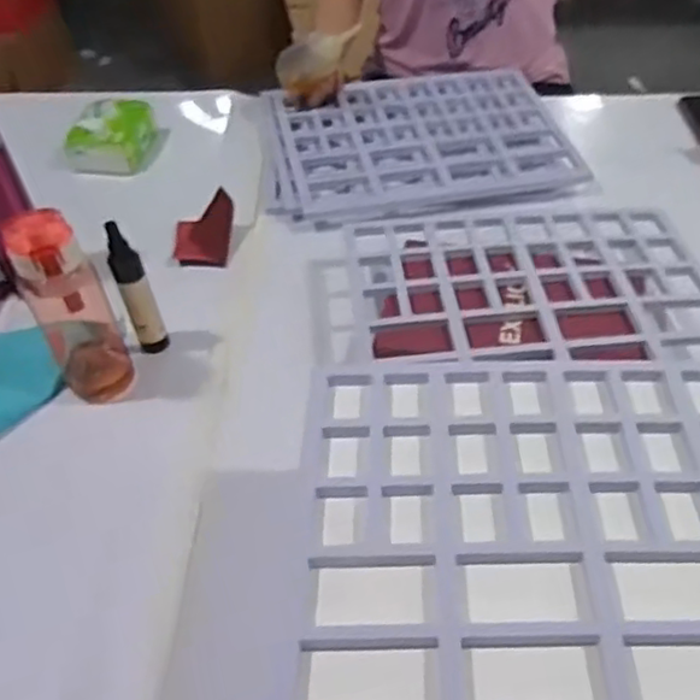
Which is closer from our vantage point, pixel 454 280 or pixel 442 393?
pixel 442 393

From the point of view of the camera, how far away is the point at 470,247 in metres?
0.943

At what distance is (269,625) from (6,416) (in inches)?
15.71

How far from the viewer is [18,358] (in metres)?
0.866

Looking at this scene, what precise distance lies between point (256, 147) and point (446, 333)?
0.596 meters

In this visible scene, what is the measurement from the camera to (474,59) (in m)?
1.580

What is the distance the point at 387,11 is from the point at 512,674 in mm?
1397

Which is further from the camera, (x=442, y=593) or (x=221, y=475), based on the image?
(x=221, y=475)

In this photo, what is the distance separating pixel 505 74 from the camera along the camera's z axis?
4.543 feet

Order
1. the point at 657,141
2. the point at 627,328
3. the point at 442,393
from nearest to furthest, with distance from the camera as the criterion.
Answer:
the point at 442,393 < the point at 627,328 < the point at 657,141

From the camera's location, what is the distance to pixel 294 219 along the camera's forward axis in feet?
3.678

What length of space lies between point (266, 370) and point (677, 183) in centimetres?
84.0

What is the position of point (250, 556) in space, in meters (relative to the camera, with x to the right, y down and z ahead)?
(-0.093, 0.196, 0.658)

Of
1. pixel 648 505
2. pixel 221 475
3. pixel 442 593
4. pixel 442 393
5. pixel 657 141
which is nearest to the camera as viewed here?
pixel 442 593

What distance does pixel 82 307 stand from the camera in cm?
85.6

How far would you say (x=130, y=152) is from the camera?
49.38 inches

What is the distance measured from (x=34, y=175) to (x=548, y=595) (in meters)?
1.004

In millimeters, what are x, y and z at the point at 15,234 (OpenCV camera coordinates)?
(-309, -98, 736)

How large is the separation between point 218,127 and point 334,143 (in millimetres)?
216

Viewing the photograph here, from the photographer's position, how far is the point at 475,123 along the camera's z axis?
1.272m

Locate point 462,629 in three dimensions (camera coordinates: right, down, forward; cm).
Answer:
(7.3, 18.3, 43.7)

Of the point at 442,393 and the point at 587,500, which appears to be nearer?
the point at 587,500

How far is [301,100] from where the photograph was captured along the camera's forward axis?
1336 millimetres
